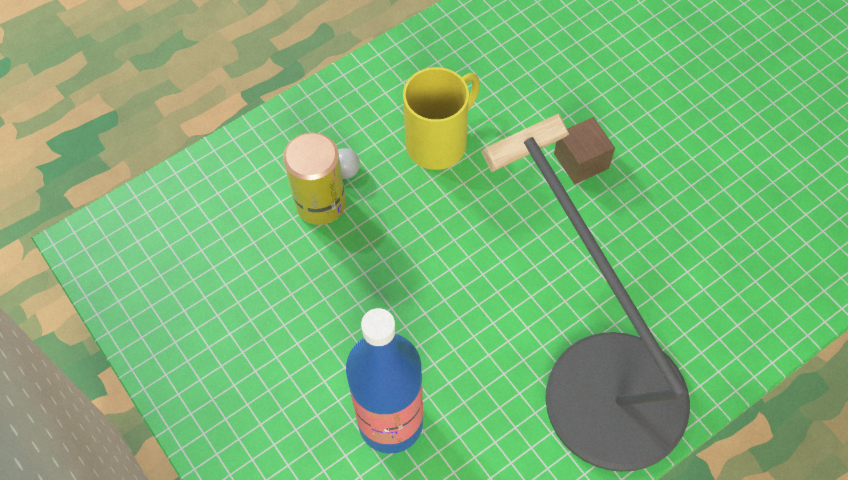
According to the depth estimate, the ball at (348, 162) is 130 centimetres from the camera.
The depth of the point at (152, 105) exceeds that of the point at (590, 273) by 96 centimetres.
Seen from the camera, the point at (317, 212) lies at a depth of 127 centimetres.
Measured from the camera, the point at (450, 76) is 128 centimetres away.
